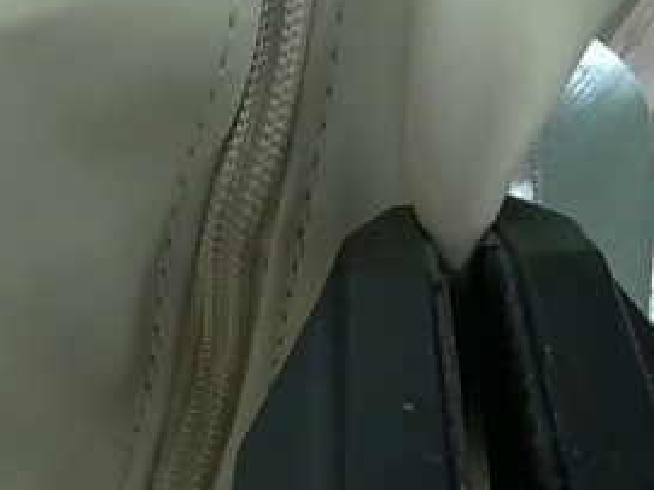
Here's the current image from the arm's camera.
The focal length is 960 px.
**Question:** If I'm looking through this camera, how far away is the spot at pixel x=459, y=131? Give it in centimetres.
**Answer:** 9.1 cm.

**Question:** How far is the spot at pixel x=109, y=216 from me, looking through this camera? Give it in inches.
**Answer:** 4.5 in.

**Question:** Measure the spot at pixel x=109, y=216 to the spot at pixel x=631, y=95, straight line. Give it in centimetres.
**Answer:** 7.0 cm.

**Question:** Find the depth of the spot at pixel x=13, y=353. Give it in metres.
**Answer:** 0.119 m.

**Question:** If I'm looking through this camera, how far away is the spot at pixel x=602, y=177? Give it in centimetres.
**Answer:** 12.4 cm.

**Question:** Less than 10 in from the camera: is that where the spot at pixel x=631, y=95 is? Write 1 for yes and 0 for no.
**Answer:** 1

